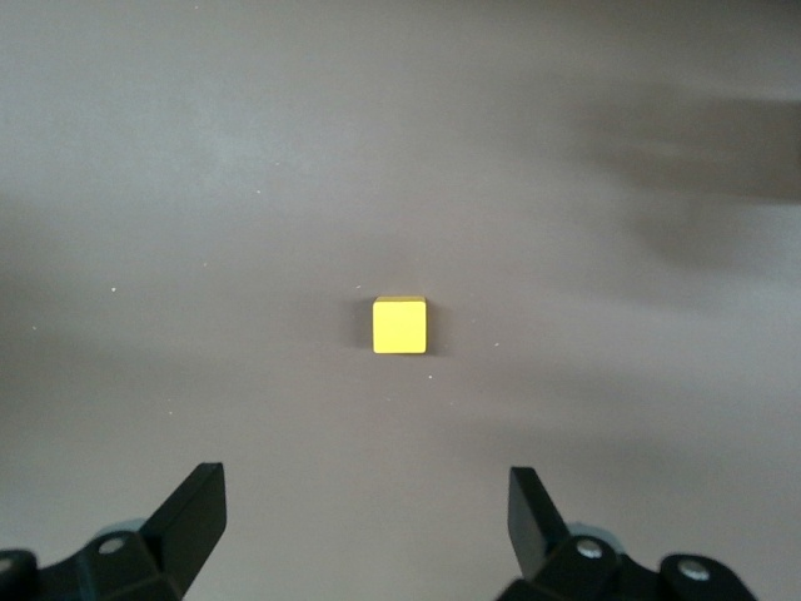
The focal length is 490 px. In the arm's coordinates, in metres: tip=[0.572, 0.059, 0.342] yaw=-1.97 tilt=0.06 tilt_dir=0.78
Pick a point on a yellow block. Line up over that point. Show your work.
Yellow block: at (398, 316)
Where the gripper would land: (407, 336)
Offset right in the picture ≈ -0.008 m
Offset up in the picture ≈ 0.018 m
Picture right, in the arm's axes = (cos(yaw), sin(yaw)) = (cos(-1.97), sin(-1.97)) = (-0.389, -0.921)
Picture up, in the arm's axes = (-sin(yaw), cos(yaw)) = (0.921, -0.389)
Move = offset right · picture right + offset up · picture up = -0.008 · (-0.389, -0.921) + 0.018 · (0.921, -0.389) = (0.020, 0.000) m
New position = tip + move = (0.572, 0.059) + (0.020, 0.000) = (0.592, 0.059) m
Distance to move = √(0.020² + 0.000²) = 0.02000 m
Already lined up (within 0.02 m)? 0.02000 ≥ 0.02, so no
